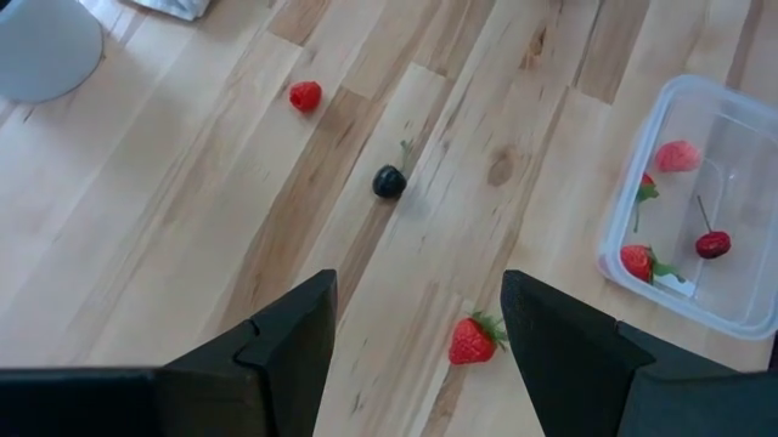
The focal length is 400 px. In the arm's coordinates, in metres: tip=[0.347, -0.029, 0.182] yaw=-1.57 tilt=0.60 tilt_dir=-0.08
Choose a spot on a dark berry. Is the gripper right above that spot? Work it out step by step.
Dark berry: pixel (388, 182)
Where the gripper would land: (392, 309)
Gap right in the picture ≈ -0.004 m
Gap up in the picture ≈ 0.094 m
Picture right, in the arm's axes = (cos(yaw), sin(yaw)) = (cos(-1.57), sin(-1.57)) = (0.001, -1.000)
Picture up, in the arm's axes = (-sin(yaw), cos(yaw)) = (1.000, 0.001)
Move = gap right × picture right + gap up × picture up = -0.004 × (0.001, -1.000) + 0.094 × (1.000, 0.001) = (0.094, 0.004) m
Goal = tip + move = (0.347, -0.029) + (0.094, 0.004) = (0.441, -0.025) m
Length of the move = √(0.094² + 0.004²) = 0.094 m
Lined up (within 0.02 m)? 0.094 ≥ 0.02, so no
